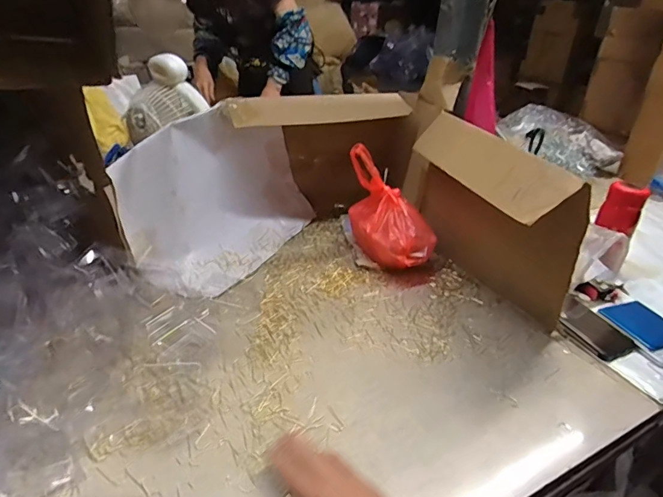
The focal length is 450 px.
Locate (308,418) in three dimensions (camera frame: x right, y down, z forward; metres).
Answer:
(-0.027, 0.196, 0.522)

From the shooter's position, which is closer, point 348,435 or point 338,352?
point 348,435

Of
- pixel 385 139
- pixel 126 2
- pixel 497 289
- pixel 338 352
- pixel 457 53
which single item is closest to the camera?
pixel 338 352

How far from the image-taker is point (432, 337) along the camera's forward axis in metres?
0.67

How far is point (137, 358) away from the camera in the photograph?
595 millimetres

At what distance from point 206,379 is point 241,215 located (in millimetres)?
399

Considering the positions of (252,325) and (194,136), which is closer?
(252,325)

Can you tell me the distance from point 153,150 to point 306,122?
0.30 m

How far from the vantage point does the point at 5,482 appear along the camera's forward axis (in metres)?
0.44

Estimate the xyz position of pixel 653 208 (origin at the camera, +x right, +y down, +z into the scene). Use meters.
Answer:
(0.997, -0.124, 1.348)

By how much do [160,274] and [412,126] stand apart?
22.39 inches

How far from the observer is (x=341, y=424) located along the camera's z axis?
0.52 m

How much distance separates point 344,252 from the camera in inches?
34.39

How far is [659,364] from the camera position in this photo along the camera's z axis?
2.111ft

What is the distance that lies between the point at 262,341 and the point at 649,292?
738 mm

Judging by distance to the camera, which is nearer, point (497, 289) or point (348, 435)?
point (348, 435)

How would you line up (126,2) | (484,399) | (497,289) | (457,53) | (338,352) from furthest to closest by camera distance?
(126,2) → (457,53) → (497,289) → (338,352) → (484,399)

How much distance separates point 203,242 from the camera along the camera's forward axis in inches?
32.42

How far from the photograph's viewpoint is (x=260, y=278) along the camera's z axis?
0.77m

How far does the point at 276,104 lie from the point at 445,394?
62.8cm

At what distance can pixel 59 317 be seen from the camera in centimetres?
58.3

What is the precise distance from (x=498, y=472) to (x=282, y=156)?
2.339 ft

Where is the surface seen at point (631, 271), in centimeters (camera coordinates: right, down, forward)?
(66.9, 5.2, 97.1)
